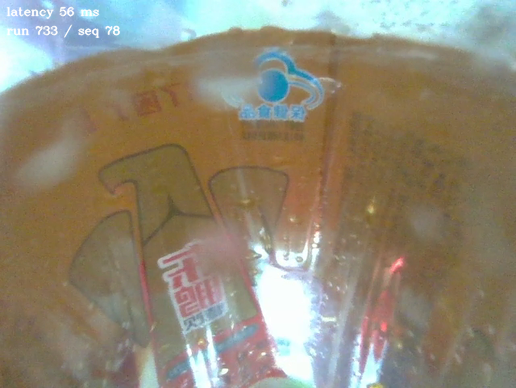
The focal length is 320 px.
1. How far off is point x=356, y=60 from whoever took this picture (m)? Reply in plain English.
The depth of point x=356, y=60 is 0.208 meters.
